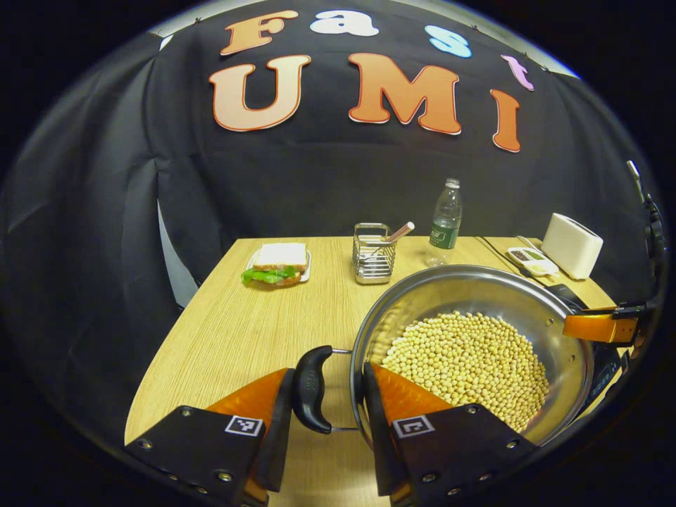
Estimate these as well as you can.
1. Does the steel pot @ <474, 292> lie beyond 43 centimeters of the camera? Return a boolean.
False
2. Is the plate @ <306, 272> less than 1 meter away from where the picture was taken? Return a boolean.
True
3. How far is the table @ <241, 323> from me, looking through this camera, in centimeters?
About 34.2 centimeters
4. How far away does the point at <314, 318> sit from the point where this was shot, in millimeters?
About 365 millimeters
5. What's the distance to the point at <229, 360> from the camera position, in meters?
About 0.268 meters
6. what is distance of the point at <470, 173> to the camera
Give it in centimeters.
About 64.9 centimeters
